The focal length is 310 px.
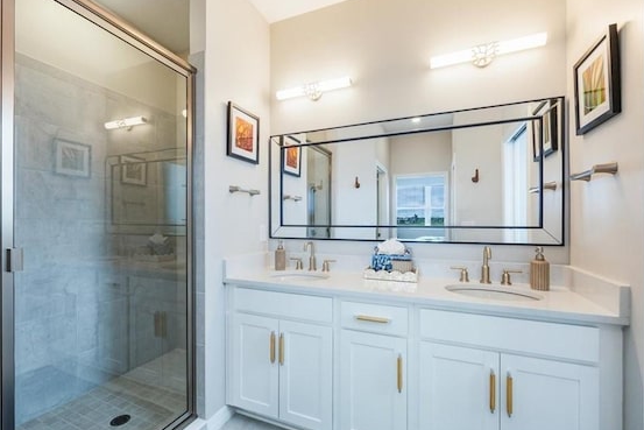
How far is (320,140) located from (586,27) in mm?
1463

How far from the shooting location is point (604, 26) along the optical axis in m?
1.34

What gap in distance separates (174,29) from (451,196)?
8.09ft

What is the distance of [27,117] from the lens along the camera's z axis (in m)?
1.61

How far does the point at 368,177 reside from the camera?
213 cm

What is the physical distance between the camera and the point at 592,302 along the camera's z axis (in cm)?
135

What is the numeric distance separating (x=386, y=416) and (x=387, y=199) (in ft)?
4.01

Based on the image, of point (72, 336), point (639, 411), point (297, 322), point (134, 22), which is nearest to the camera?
point (639, 411)

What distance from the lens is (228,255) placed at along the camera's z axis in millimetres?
1884

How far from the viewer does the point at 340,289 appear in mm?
1555

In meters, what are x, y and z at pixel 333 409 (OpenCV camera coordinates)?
(0.05, 1.00, 1.54)

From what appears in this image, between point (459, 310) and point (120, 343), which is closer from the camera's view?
point (459, 310)

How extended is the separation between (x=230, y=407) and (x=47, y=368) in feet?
3.73

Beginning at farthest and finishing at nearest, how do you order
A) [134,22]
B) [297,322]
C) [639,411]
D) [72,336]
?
[134,22] → [72,336] → [297,322] → [639,411]

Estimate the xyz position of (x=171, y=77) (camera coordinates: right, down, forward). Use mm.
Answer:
(-879, -797, 1760)

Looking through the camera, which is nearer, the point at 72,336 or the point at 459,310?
the point at 459,310

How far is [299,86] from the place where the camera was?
7.50 feet

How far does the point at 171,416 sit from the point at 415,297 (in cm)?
150

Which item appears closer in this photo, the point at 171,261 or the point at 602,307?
the point at 602,307

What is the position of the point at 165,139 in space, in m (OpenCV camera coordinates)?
(-1.02, -0.49, 1.96)

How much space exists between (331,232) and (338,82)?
1.04m

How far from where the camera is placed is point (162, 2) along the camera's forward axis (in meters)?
2.15

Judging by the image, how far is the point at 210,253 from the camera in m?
1.72
